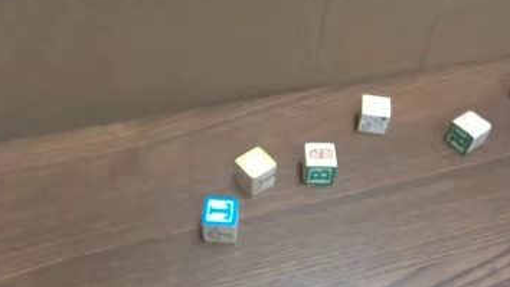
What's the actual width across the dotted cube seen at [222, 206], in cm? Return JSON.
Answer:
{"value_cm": 3.2}
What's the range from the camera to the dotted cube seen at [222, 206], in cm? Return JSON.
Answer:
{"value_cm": 42.2}
